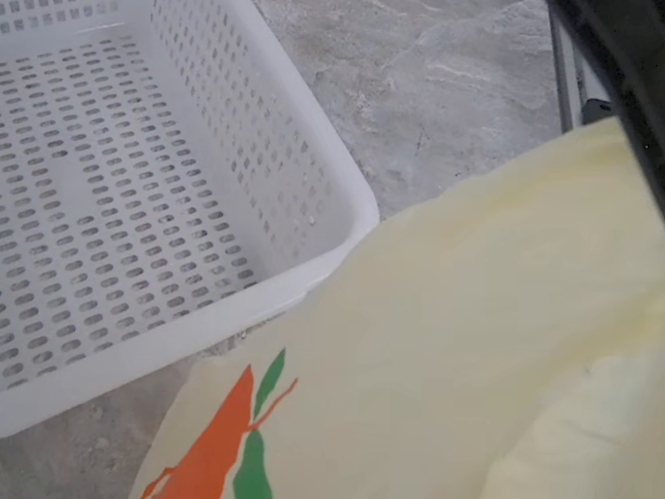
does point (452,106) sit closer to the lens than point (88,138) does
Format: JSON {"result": false}
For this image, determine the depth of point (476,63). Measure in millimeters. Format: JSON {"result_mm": 584}
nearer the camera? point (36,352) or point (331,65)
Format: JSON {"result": "point (36,352)"}
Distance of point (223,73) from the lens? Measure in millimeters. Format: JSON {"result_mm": 449}
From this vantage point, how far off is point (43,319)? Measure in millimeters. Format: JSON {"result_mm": 403}
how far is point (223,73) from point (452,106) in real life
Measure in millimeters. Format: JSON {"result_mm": 202}
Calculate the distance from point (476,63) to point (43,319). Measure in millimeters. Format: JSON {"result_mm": 399}
